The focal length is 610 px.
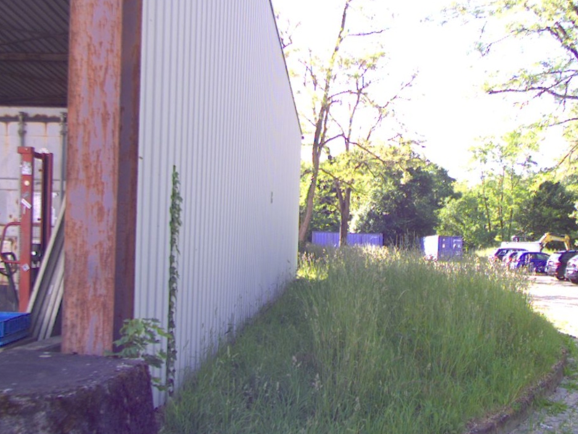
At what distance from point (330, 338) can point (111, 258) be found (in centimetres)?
270

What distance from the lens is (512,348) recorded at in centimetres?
718

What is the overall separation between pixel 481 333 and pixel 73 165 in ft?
17.1

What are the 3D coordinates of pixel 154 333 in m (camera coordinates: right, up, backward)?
(-0.94, -0.79, -4.30)

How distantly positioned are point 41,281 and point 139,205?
0.77m

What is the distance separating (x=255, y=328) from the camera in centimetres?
685

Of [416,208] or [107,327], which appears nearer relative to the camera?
[107,327]

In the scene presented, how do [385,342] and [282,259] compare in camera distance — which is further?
[282,259]

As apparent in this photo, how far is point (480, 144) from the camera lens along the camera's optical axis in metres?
73.1

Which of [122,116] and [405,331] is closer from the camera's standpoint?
[122,116]

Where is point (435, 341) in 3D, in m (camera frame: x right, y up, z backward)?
(1.51, -1.24, -6.23)

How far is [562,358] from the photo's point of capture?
7.91 m

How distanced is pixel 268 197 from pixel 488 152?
220 ft

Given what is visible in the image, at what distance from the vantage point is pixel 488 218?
7242 cm

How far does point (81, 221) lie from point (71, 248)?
0.16m

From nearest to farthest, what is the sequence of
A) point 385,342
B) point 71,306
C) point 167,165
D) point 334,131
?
point 71,306, point 167,165, point 385,342, point 334,131

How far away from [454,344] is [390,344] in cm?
70

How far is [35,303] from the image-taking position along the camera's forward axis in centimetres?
389

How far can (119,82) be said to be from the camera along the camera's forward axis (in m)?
3.82

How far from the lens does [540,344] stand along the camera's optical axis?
24.9 ft

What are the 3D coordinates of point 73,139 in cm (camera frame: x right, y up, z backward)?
(-121, 42, -351)

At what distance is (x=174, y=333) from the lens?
15.9ft

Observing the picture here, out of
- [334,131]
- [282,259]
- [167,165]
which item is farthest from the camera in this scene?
[334,131]
